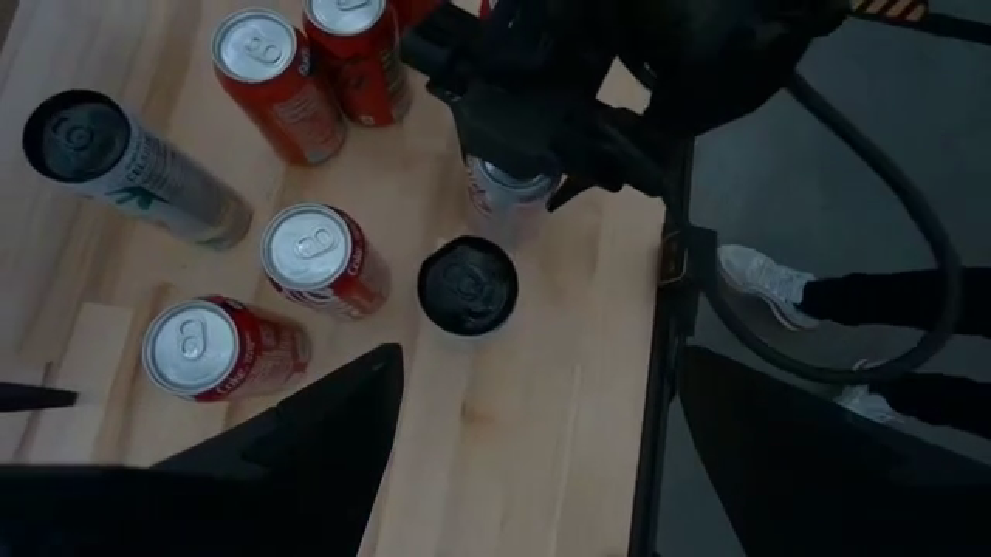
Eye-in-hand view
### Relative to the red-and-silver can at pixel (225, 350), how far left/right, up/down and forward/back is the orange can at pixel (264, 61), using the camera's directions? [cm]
0.6 right / 18.3 up / 3.5 forward

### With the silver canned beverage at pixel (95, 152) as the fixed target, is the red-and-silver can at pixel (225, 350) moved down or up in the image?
up

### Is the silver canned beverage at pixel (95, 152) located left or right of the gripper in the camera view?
left

